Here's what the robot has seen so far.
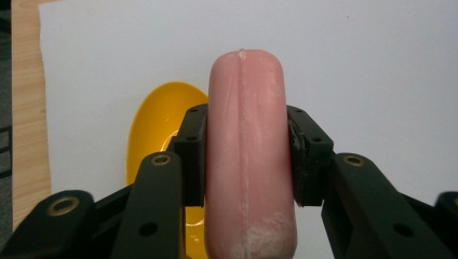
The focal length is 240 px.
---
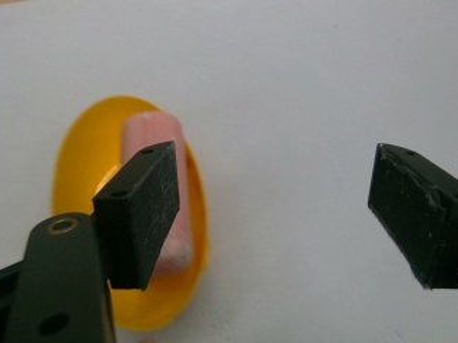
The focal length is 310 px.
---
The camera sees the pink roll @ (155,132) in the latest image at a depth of 0.173 meters.
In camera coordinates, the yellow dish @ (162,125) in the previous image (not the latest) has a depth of 0.183 meters.
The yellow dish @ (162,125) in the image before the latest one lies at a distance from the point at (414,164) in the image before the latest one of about 0.235 meters.
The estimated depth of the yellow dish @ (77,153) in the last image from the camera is 0.177 meters.
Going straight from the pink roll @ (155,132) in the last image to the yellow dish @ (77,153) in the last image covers 0.044 meters.
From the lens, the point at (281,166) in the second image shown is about 0.234 meters away.
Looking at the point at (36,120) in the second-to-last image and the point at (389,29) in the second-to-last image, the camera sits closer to the point at (36,120) in the second-to-last image.
